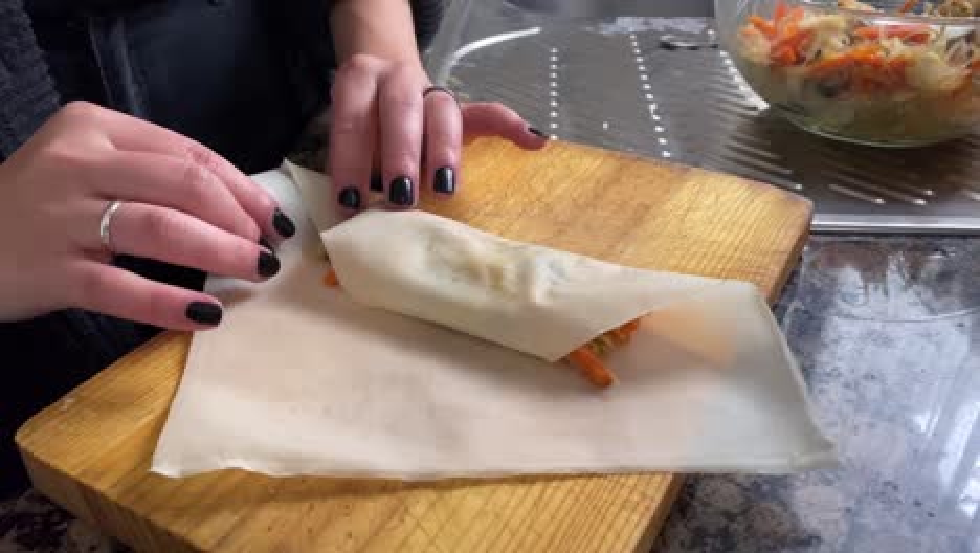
1. How far is the rolled spring roll at [497, 288] from where the picture was taken?
56.5 cm
2. how big is the rolled spring roll at [497, 288] lengthwise
16.2 cm
